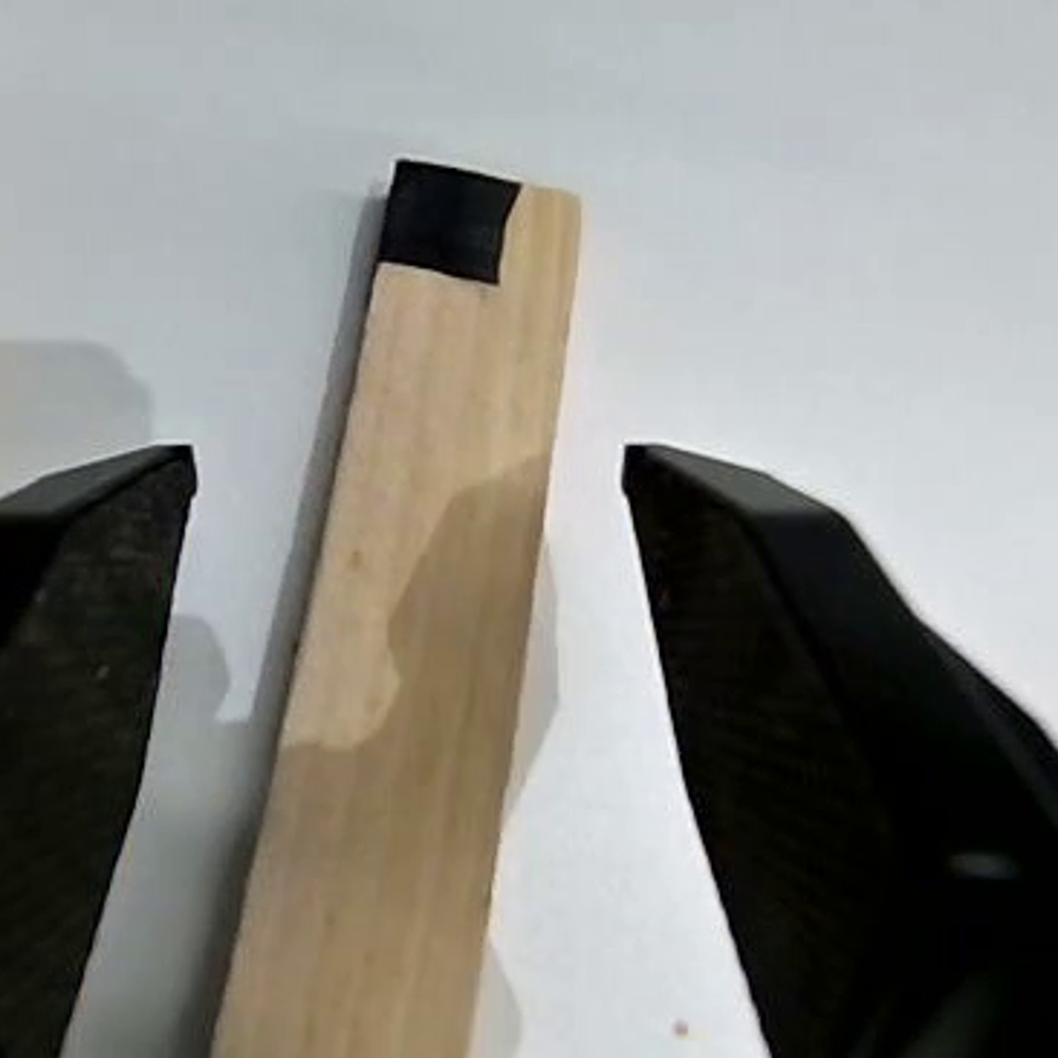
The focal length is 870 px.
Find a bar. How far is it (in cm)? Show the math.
Position in the image: (414, 602)
Edges: (303, 609), (524, 654)
Span in pixels = √((524 − 303)² + (654 − 609)²) = 226 px
True span ≈ 2.7 cm
Depth = focal length × true span ÷ span in pixels = 870 × 2.7 ÷ 226 = 10.4 cm
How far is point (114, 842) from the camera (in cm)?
8.1
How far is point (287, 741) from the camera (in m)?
0.10
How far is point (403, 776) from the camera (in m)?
0.10
